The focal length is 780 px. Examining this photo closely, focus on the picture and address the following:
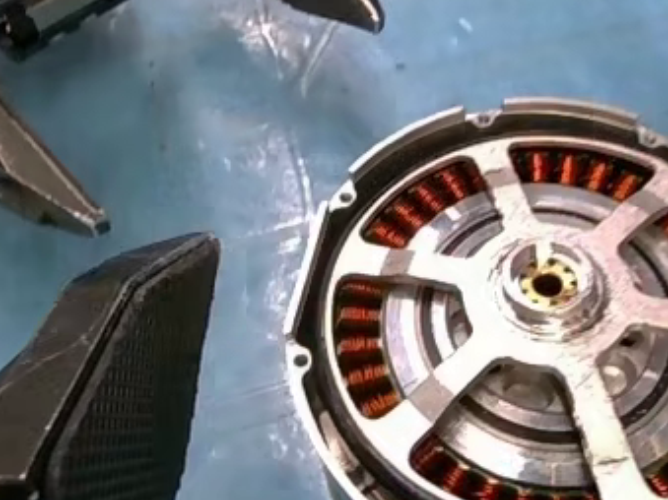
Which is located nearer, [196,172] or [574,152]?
[574,152]

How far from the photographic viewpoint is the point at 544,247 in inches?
5.46

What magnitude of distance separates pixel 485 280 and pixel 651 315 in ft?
0.095

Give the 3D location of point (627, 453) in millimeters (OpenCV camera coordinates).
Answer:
(46, 32, 120)

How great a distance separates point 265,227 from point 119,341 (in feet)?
0.373

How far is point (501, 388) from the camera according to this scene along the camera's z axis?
0.134 meters

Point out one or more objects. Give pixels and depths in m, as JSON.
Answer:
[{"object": "spoked rotor", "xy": [550, 296], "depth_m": 0.137}]

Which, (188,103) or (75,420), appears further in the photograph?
(188,103)

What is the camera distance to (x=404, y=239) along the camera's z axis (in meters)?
0.150

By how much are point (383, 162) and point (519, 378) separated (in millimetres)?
49

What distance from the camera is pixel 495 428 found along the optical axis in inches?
5.20

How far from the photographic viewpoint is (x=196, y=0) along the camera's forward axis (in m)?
0.226

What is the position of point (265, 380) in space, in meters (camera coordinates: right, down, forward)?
(-0.015, 0.028, 0.175)

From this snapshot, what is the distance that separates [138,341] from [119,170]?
0.127 metres

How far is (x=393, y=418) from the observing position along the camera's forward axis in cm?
12.9

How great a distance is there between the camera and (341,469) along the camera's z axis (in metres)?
0.131

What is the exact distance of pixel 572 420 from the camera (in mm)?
128
